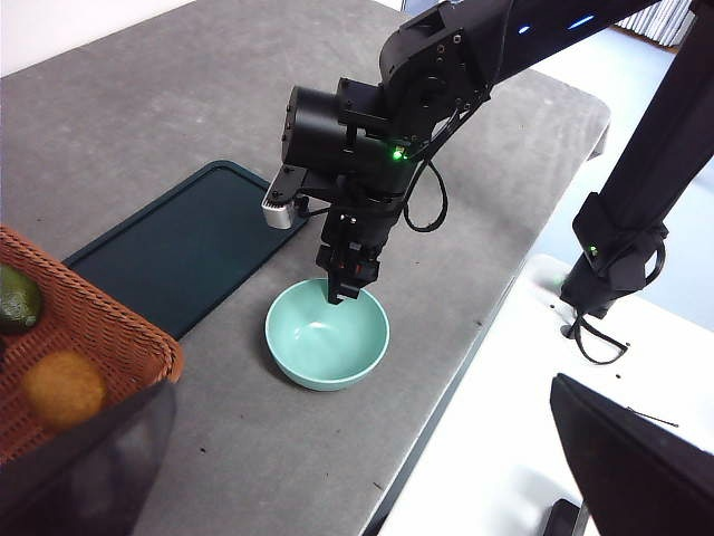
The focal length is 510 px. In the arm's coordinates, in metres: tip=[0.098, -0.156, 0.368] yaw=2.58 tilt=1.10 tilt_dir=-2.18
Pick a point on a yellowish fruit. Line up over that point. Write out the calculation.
Yellowish fruit: pixel (64, 389)
Where the gripper would land: below the picture
Error right in the picture ≈ -0.226 m
Error up in the picture ≈ 0.149 m
Picture right, in the arm's axes = (cos(yaw), sin(yaw)) = (cos(2.58), sin(2.58)) = (-0.846, 0.533)
Picture up, in the arm's axes = (-sin(yaw), cos(yaw)) = (-0.533, -0.846)
Move = error right × picture right + error up × picture up = -0.226 × (-0.846, 0.533) + 0.149 × (-0.533, -0.846) = (0.112, -0.247) m
Goal = tip + move = (0.098, -0.156) + (0.112, -0.247) = (0.210, -0.403) m
Length of the move = √(0.112² + (-0.247)²) = 0.271 m
Already lined up (within 0.02 m)? 0.271 ≥ 0.02, so no
